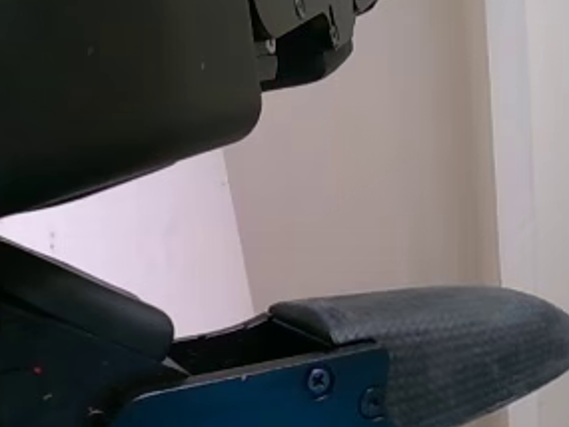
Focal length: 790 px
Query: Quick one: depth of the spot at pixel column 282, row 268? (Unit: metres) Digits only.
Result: 0.72
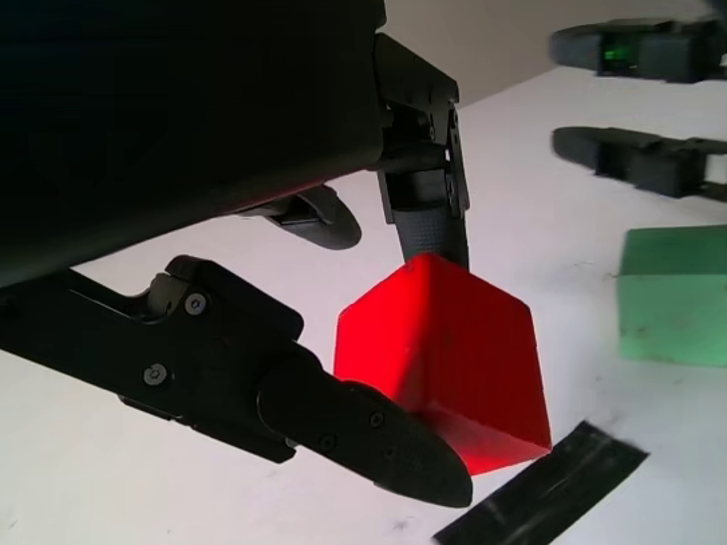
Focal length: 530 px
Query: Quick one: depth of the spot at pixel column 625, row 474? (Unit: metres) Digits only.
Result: 0.19
